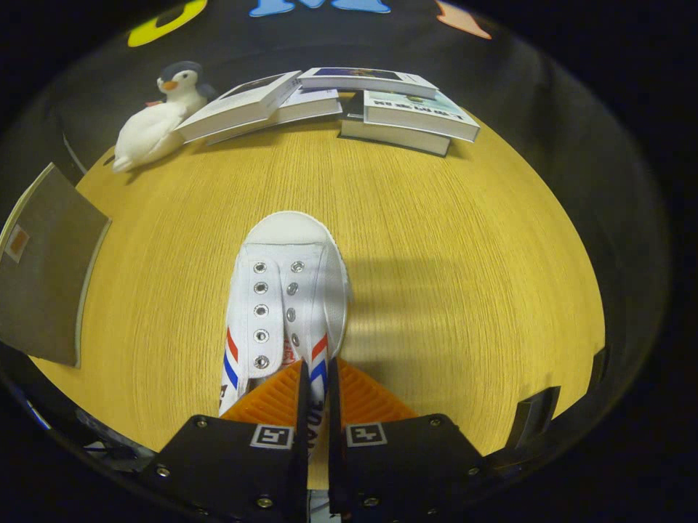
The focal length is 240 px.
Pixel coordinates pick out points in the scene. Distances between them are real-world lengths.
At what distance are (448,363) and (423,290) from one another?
0.08m

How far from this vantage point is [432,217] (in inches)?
9.61

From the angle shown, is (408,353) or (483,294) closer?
(408,353)

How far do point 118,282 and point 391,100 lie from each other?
459 mm

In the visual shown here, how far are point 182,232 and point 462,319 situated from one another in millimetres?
310

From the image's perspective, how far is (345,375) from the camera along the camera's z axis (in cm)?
11.8

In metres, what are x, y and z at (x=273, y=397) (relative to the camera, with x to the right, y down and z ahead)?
(-0.034, 0.074, 0.091)

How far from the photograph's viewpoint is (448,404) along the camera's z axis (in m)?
0.15

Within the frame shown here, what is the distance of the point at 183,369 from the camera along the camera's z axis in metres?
0.15

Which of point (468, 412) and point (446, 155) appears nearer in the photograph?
point (468, 412)

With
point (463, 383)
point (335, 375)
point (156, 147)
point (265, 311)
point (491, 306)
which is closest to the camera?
point (335, 375)

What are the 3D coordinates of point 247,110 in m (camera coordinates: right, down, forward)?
(-0.124, -0.233, 0.234)

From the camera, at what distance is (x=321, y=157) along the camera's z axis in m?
0.29

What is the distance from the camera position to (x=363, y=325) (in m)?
0.18

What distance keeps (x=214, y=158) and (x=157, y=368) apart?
0.34 m

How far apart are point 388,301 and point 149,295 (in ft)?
0.80

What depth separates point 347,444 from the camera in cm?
5.7

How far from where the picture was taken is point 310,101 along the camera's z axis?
0.893 feet

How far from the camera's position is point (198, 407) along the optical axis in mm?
139

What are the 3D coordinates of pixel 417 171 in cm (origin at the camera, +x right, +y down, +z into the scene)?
(9.2, -13.3, 28.3)

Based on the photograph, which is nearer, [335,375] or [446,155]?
[335,375]

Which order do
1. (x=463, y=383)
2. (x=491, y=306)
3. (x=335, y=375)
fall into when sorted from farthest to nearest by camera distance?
(x=491, y=306) → (x=463, y=383) → (x=335, y=375)

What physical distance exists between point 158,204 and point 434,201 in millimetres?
363
